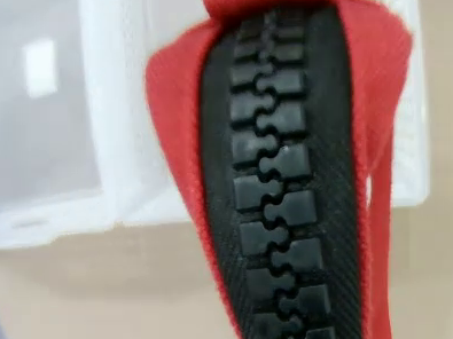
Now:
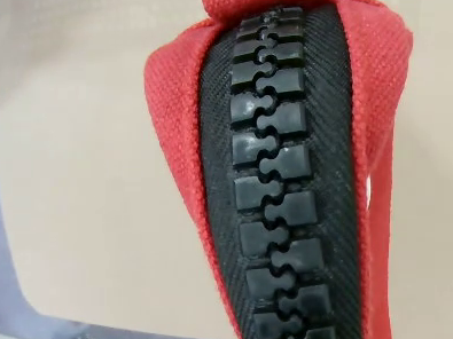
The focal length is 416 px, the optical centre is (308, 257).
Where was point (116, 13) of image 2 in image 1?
[107, 258]
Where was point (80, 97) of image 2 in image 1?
[94, 330]
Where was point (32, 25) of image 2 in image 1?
[23, 257]
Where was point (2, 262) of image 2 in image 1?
out of view
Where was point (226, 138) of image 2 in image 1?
on the gripper
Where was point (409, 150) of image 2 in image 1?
out of view
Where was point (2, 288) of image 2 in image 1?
out of view
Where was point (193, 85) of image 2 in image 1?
on the gripper
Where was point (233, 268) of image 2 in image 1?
on the gripper
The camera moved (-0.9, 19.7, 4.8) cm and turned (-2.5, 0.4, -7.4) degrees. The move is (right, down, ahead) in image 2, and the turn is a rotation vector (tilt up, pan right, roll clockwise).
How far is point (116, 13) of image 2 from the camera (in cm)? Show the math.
Match in image 1: (107, 258)
Lens distortion: too large to triangulate
Estimated depth ~ 32.4 cm
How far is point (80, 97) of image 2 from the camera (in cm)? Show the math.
Match in image 1: (94, 330)
Lens distortion: too large to triangulate
Estimated depth ~ 36.3 cm
